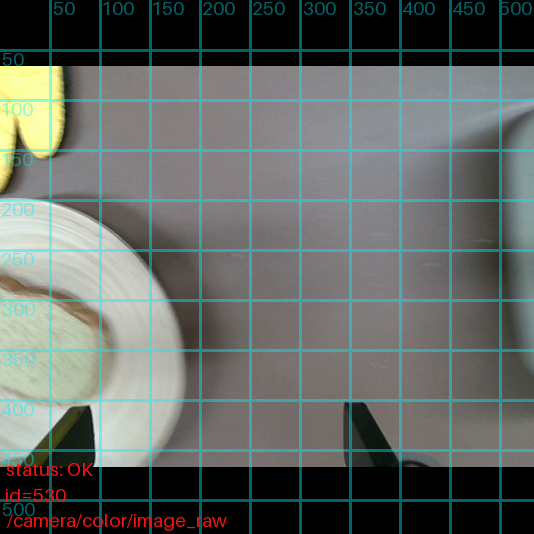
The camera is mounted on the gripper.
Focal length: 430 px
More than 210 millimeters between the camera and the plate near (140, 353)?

yes

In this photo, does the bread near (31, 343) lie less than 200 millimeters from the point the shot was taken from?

no

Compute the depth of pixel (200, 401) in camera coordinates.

approximately 416 millimeters

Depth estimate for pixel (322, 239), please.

approximately 381 millimeters

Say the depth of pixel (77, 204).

approximately 396 millimeters

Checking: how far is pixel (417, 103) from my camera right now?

approximately 357 millimeters

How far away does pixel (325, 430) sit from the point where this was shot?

approximately 408 millimeters

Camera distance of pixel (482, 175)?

approximately 362 millimeters

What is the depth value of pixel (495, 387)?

approximately 389 millimeters

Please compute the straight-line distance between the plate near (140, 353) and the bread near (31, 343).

approximately 105 millimeters

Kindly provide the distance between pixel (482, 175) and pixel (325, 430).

approximately 269 millimeters

